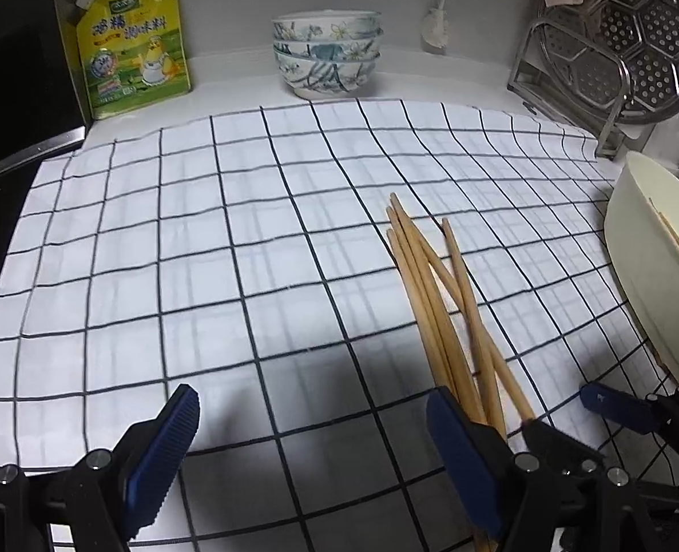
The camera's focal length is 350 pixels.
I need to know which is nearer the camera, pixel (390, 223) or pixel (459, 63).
Pixel (390, 223)
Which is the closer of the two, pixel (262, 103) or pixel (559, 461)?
Pixel (559, 461)
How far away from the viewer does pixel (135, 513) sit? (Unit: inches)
Roughly 2.1 inches
